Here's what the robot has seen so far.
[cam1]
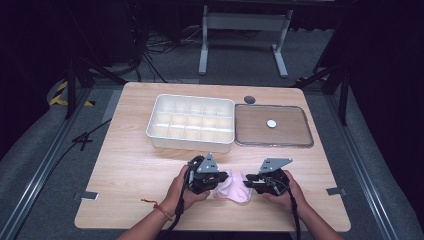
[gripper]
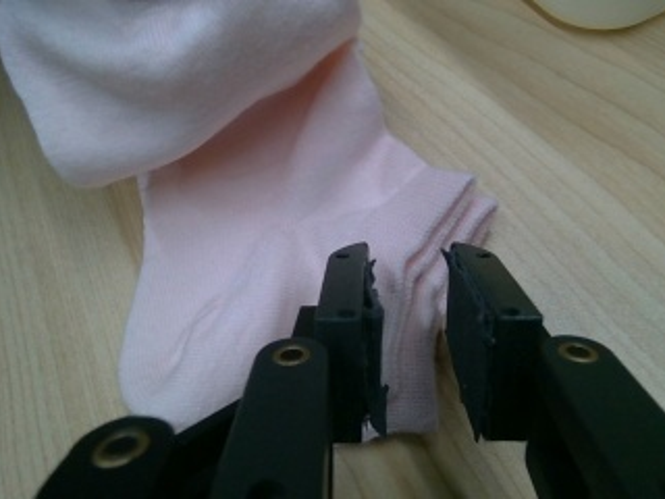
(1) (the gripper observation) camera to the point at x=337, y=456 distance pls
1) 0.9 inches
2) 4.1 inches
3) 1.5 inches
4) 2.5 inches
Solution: 2
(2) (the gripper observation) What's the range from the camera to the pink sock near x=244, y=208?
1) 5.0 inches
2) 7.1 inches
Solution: 1
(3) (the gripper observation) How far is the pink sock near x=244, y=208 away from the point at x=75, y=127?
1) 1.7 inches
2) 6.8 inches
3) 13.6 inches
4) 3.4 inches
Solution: 1
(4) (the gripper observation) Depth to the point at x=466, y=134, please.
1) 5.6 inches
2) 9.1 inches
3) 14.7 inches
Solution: 1
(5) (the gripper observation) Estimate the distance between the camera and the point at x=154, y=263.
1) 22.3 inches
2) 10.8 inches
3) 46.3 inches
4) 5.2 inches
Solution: 4
